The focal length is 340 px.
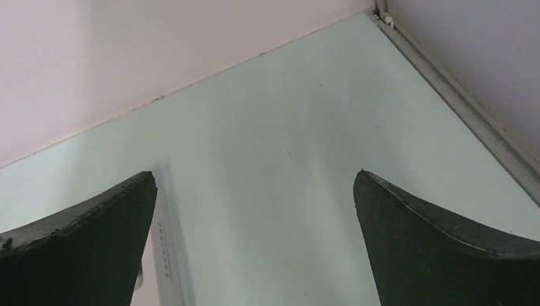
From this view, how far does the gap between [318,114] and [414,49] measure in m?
0.208

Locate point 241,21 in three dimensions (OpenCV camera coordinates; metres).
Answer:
(-0.061, -0.281, 0.718)

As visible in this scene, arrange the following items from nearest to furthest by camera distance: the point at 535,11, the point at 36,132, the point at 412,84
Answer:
the point at 535,11, the point at 412,84, the point at 36,132

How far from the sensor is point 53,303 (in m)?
0.074

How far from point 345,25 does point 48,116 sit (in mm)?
721

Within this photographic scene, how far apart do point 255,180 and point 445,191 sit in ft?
0.861

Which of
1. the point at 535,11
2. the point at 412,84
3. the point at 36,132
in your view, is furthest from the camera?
the point at 36,132

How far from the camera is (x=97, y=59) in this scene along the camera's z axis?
2.355 ft

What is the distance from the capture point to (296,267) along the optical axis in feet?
1.415

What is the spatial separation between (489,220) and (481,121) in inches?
5.88

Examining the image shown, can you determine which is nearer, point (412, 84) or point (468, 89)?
point (468, 89)

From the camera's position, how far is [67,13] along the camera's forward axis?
64.1cm

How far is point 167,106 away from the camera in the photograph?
29.85 inches

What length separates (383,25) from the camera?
0.677m

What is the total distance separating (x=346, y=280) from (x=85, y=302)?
0.358 m

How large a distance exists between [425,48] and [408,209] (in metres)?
0.577

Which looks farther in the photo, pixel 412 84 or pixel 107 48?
pixel 107 48

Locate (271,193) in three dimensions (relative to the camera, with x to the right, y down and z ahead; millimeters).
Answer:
(1, 60, 515)

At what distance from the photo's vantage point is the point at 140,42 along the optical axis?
71.0 cm

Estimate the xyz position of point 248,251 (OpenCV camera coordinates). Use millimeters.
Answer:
(-30, 133, 467)

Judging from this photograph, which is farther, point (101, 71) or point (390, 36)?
point (101, 71)

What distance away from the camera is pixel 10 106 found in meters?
0.760

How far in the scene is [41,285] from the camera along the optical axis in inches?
2.75
